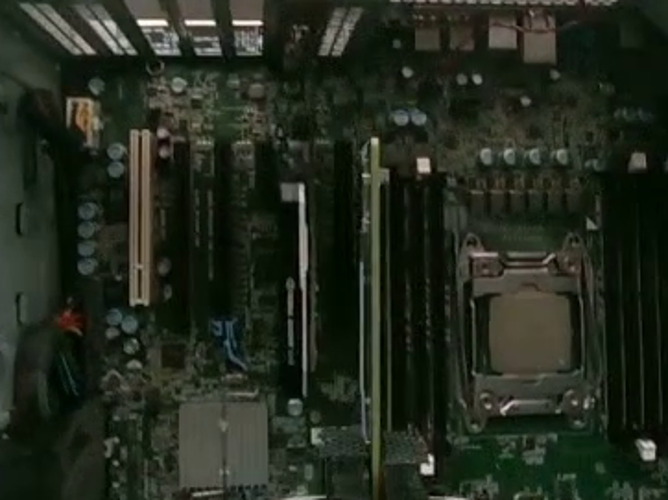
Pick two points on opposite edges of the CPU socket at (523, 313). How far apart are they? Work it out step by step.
True size ≈ 8.4 cm
Edge pixels: (522, 254), (525, 416)
Size in pixels = √((525 − 522)² + (416 − 254)²) = 162 px
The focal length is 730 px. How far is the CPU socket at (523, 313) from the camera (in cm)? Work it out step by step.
Depth = focal length × true size / size in pixels = 730 × 8.4 / 162 = 37.9 cm
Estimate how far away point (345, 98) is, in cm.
38.4
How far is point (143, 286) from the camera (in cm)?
35.5
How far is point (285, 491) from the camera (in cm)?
36.9
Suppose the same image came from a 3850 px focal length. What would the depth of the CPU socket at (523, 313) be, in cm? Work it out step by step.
Depth = focal length × true size / size in pixels = 3850 × 8.4 / 162 = 199.6 cm
